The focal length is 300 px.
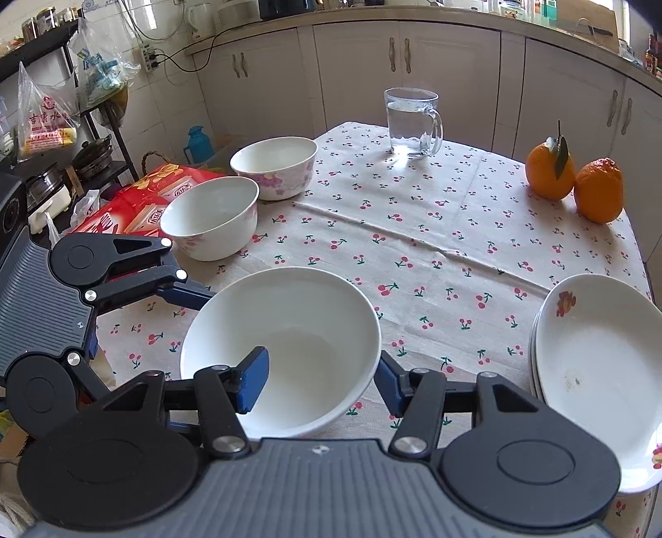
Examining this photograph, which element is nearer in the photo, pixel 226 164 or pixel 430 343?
pixel 430 343

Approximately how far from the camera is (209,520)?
3.6 cm

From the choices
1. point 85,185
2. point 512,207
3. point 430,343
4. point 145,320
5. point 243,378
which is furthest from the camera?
point 85,185

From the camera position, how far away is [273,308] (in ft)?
0.601

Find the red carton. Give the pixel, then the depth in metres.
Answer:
(137,203), 0.501 metres

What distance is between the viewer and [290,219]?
1.139ft

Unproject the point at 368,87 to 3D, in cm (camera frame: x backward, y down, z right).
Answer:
(-105.9, -80.1, 19.6)

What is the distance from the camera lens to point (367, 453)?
5.3 cm

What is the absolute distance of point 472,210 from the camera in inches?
12.87

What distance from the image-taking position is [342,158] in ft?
1.442

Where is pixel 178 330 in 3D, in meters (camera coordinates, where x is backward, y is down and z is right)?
(-0.255, 0.042, -0.127)

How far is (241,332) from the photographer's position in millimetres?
171

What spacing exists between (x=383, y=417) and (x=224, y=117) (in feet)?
6.177

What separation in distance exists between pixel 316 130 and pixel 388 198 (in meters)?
1.191

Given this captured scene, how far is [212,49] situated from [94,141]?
0.799m

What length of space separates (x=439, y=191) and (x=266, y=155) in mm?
235

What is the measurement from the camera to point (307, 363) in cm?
17.3
